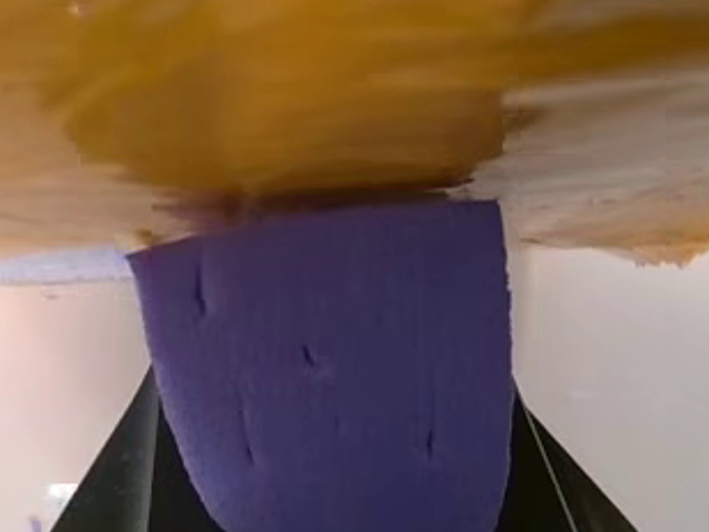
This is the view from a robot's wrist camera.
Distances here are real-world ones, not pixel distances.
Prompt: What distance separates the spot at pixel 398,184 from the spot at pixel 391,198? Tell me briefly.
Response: Estimated: 0.1 centimeters.

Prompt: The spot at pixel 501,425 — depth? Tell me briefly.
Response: I'd estimate 6.5 centimeters.

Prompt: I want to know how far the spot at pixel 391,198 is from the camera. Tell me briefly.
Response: Estimated at 6.5 centimeters.

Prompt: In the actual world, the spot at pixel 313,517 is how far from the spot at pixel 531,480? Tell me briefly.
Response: The distance is about 1.9 centimeters.

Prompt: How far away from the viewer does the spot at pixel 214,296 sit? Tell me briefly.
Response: Maybe 6.0 centimeters.

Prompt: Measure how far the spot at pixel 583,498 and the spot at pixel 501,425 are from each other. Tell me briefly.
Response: Estimated: 1.2 centimeters.

